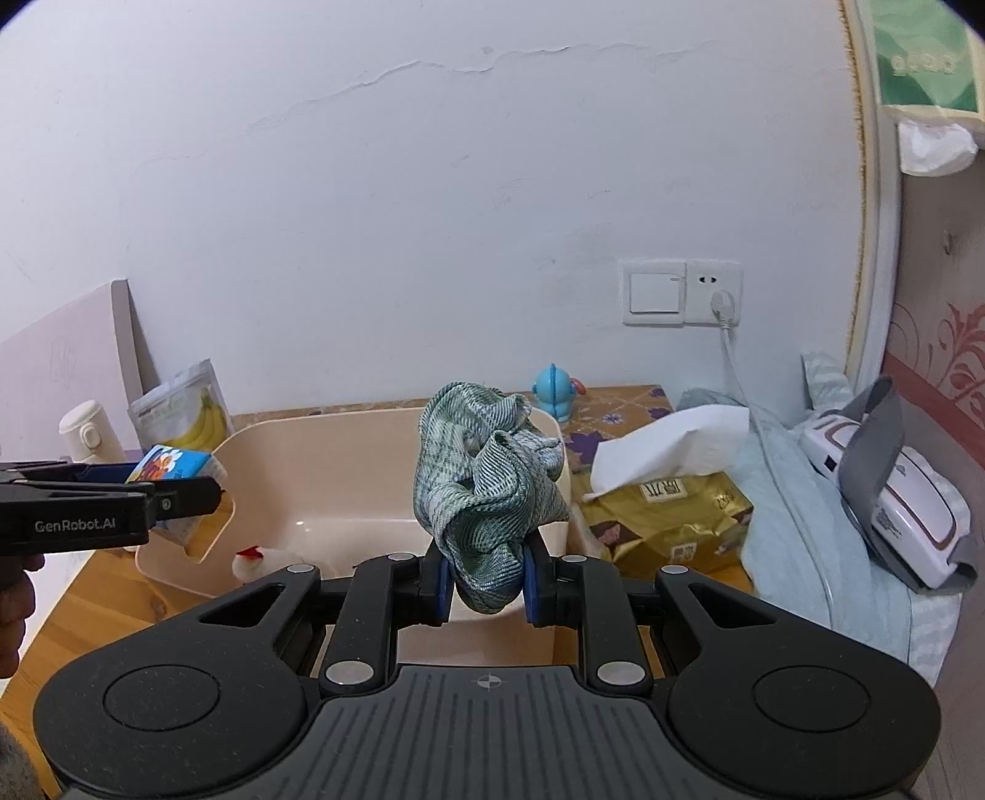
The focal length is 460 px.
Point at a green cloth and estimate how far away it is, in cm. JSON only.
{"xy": [487, 468], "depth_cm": 12.1}
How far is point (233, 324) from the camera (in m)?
0.608
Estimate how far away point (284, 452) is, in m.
0.401
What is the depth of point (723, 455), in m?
0.307
